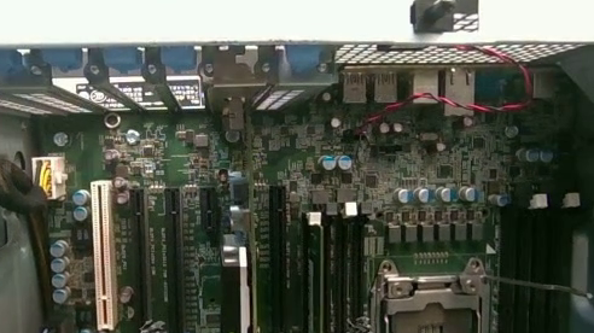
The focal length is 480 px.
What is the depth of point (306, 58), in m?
0.16
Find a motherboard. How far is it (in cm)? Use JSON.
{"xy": [345, 212], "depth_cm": 27.0}
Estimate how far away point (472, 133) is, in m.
0.29
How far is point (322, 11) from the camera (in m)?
0.13
